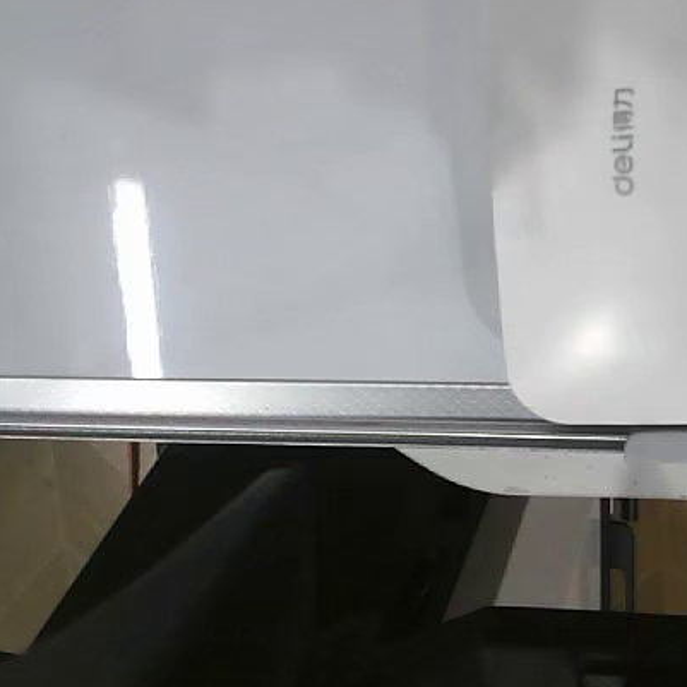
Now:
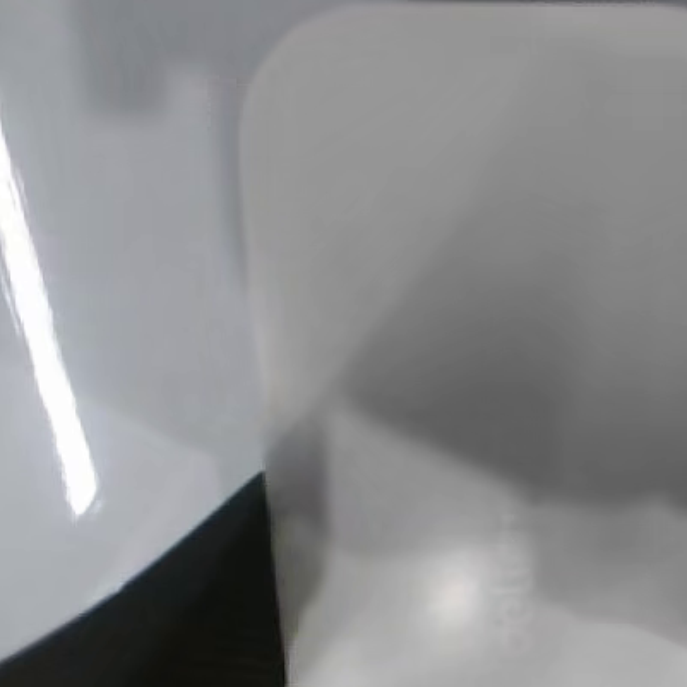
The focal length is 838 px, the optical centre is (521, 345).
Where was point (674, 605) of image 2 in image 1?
out of view
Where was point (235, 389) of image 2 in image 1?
[438, 94]
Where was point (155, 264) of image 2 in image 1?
[402, 6]
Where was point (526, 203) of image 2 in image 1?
out of view
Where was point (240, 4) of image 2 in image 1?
out of view
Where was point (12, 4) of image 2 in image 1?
out of view
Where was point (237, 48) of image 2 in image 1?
out of view
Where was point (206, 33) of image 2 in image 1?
out of view
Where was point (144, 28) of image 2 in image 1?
out of view
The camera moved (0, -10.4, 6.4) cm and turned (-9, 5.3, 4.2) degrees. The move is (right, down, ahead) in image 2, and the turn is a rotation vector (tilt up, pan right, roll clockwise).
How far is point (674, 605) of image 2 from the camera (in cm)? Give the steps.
Same point in image 1: out of view, so can't triangulate
Estimated depth ≈ 10.4 cm
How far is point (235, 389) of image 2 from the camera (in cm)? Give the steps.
Same point in image 1: (438, 94)
Lens distortion: small
Without the rotation = (438, 94) rotated by (9, -5.3, -4.2) degrees = (326, -53)
Disparity in y = -53 - 389 = -442 px
Pixels from centre = -53 - 345 = -398 px
Depth = (focal length · move down - pixels from centre · move ahead) / disparity = (838 · (-10.4) - (-398) · 6.4) / (-442) = (-8715.2 - (-2547.2)) / (-442) = -6168 / (-442) = 14.0 cm
